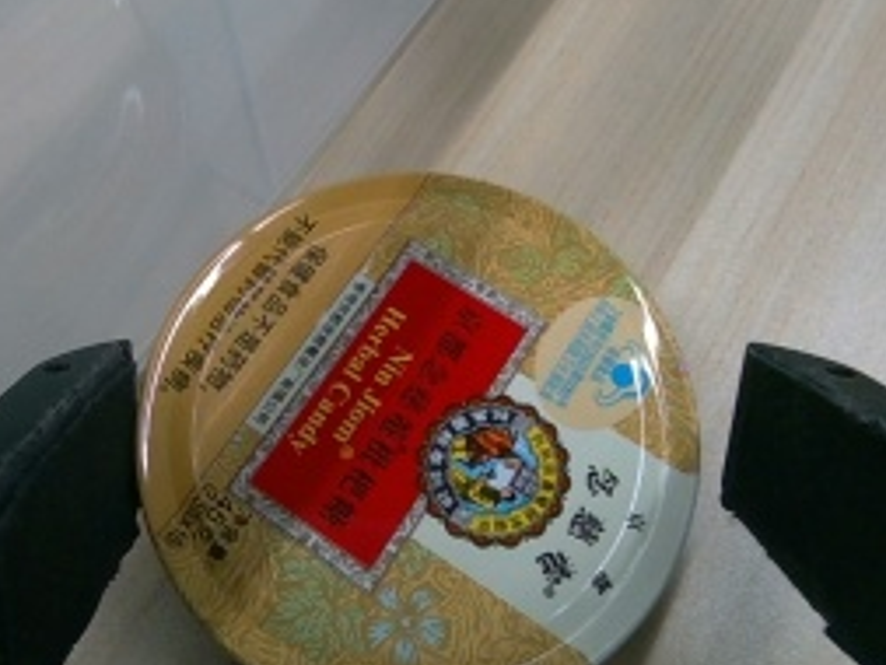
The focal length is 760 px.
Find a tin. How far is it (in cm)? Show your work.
Pixel: (414, 449)
Opposite edges: (141, 449), (698, 449)
Apparent size = 698 − 141 = 557 px
Real size ≈ 6.8 cm
Depth = focal length × real size ÷ apparent size = 760 × 6.8 ÷ 557 = 9.3 cm
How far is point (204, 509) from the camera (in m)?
0.092
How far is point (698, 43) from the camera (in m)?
0.144
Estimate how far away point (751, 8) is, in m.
0.146
